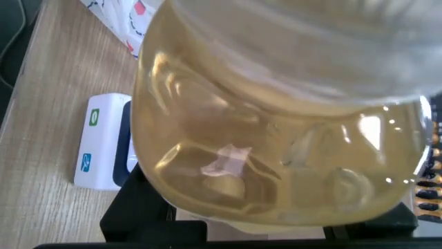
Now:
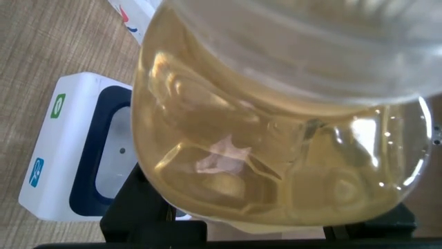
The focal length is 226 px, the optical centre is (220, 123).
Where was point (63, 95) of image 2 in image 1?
[97, 109]
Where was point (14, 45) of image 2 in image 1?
[59, 78]
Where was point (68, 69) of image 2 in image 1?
[94, 90]
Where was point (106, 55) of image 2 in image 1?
[119, 76]
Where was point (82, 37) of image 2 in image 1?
[101, 65]
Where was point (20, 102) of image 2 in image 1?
[66, 117]
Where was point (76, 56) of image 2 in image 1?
[98, 80]
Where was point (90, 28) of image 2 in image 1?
[106, 58]
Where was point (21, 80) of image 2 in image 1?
[65, 102]
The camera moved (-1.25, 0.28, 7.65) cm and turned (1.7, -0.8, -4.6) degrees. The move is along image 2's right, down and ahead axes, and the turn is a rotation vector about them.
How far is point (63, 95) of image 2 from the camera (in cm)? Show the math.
Same point in image 1: (97, 109)
Lens distortion: small
Without the rotation = (97, 109) rotated by (-1.7, 0.8, 4.6) degrees = (103, 106)
Disparity in x = 103 - 63 = 40 px
Pixels from centre = 103 - 220 = -117 px
Depth = (focal length * move right - pixels from centre * move ahead) / disparity = (226 * (-1.25) - (-117) * 7.65) / 40 = (-282.5 - (-895.05)) / 40 = 612.55 / 40 = 15.3 cm
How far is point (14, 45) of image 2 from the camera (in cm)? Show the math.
Same point in image 1: (59, 78)
Lens distortion: small
Without the rotation = (59, 78) rotated by (-1.7, 0.8, 4.6) degrees = (68, 73)
Disparity in x = 68 - 14 = 54 px
Pixels from centre = 68 - 220 = -152 px
Depth = (focal length * move right - pixels from centre * move ahead) / disparity = (226 * (-1.25) - (-152) * 7.65) / 54 = (-282.5 - (-1162.8)) / 54 = 880.3 / 54 = 16.3 cm
